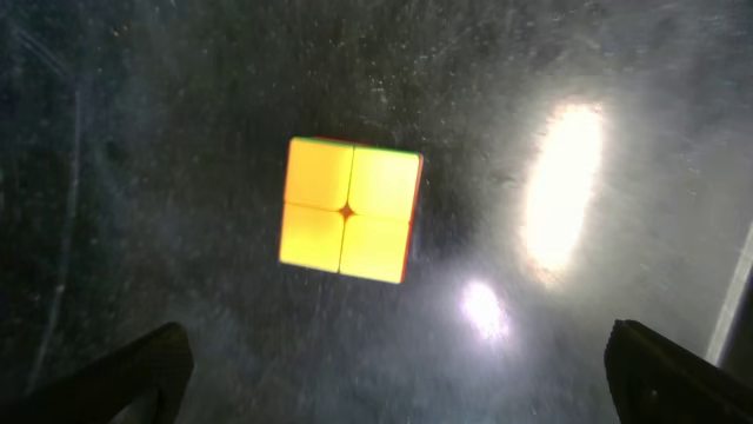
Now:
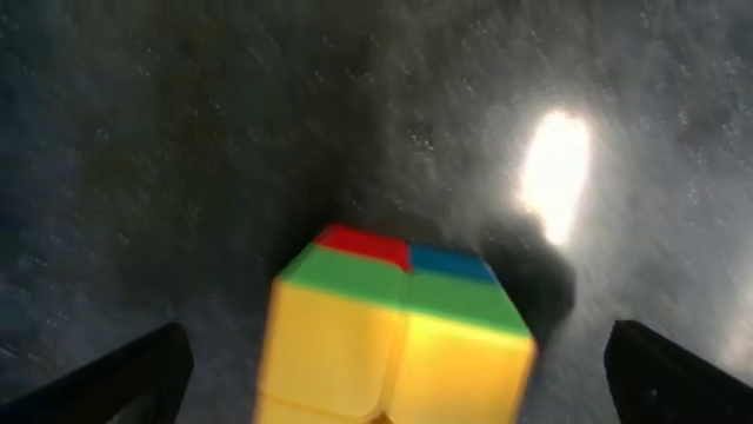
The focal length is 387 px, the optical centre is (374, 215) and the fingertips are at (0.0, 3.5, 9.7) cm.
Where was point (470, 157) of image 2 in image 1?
[407, 88]
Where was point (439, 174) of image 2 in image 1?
[388, 100]
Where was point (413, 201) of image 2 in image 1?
[372, 117]
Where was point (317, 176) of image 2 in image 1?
[313, 106]
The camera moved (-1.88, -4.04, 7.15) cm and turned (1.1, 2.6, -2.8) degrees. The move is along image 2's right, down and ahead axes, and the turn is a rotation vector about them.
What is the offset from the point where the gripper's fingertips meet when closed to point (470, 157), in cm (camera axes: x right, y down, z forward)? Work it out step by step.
Same point in image 1: (407, 88)
Lens distortion: small
Without the rotation = (407, 88) rotated by (-1.1, -2.6, 2.8) degrees = (395, 98)
Shift in x = 395 - 470 = -75 px
Pixels from centre = 395 - 374 = 21 px
Depth = (focal length · move right - pixels from centre · move ahead) / shift = (387 · (-1.88) - 21 · 7.15) / (-75) = (-727.56 - 150.15) / (-75) = -877.71 / (-75) = 11.7 cm
Right of the camera = (x - centre x) · depth / focal length = (470 - 374) · 11.7 / 387 = 2.9 cm
Down from the camera = (y - centre y) · depth / focal length = (157 - 215) · 11.7 / 387 = -1.8 cm
From the fingertips = (right, down, depth) - fingertips = (2.9, -1.8, 11.7) - (0.0, 3.5, 9.7) = (2.9, -5.3, 2.0) cm
If I closed now, would that point be between the fingertips? no
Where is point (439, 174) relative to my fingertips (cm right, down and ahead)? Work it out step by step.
Same point in image 1: (388, 100)
Lens distortion: small
Without the rotation = (388, 100) rotated by (-1.1, -2.6, 2.8) degrees = (376, 109)
Shift in y = 109 - 174 = -65 px
Pixels from centre = 109 - 215 = -106 px
Depth = (focal length · move down - pixels from centre · move ahead) / shift = (387 · (-4.04) - (-106) · 7.15) / (-65) = (-1563.48 - (-757.9)) / (-65) = -805.58 / (-65) = 12.4 cm
Right of the camera = (x - centre x) · depth / focal length = (439 - 374) · 12.4 / 387 = 2.1 cm
Down from the camera = (y - centre y) · depth / focal length = (174 - 215) · 12.4 / 387 = -1.3 cm
From the fingertips = (right, down, depth) - fingertips = (2.1, -1.3, 12.4) - (0.0, 3.5, 9.7) = (2.1, -4.8, 2.7) cm
If I closed now, would that point be between the fingertips? no
